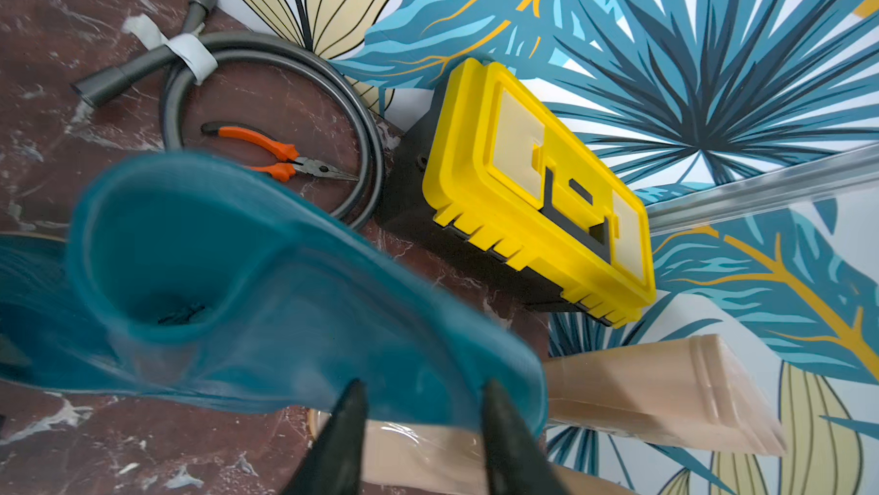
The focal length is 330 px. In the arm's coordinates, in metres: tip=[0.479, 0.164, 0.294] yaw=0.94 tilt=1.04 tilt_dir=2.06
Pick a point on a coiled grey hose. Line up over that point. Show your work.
Coiled grey hose: pixel (374, 158)
Where the gripper would land: (244, 373)
Gap right in the picture: about 0.101 m
Gap up in the picture: about 0.238 m
Picture right, in the arm's axes = (cos(yaw), sin(yaw)) = (cos(0.94), sin(0.94)) = (0.590, 0.808)
Picture up, in the arm's axes = (-sin(yaw), cos(yaw)) = (-0.808, 0.590)
Move = gap right * picture right + gap up * picture up = 0.101 * (0.590, 0.808) + 0.238 * (-0.808, 0.590) = (-0.133, 0.222) m
New position = tip + move = (0.479, 0.164) + (-0.133, 0.222) = (0.346, 0.386) m
Distance to move = sqrt((-0.133)^2 + 0.222^2) = 0.259 m
Lined up before moving (within 0.02 m)? 0.259 >= 0.02, so no
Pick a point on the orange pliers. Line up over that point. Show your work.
Orange pliers: pixel (283, 173)
Where the gripper would land: (244, 373)
Gap right in the picture: about -0.006 m (measured in the arm's xy plane; from this camera angle, the point appears right of the landing spot)
Gap up in the picture: about 0.179 m
Picture right, in the arm's axes = (cos(yaw), sin(yaw)) = (cos(0.94), sin(0.94)) = (0.590, 0.808)
Picture up, in the arm's axes = (-sin(yaw), cos(yaw)) = (-0.808, 0.590)
Move = gap right * picture right + gap up * picture up = -0.006 * (0.590, 0.808) + 0.179 * (-0.808, 0.590) = (-0.148, 0.101) m
New position = tip + move = (0.479, 0.164) + (-0.148, 0.101) = (0.331, 0.265) m
Distance to move = sqrt((-0.148)^2 + 0.101^2) = 0.179 m
Lined up before moving (within 0.02 m)? 0.179 >= 0.02, so no
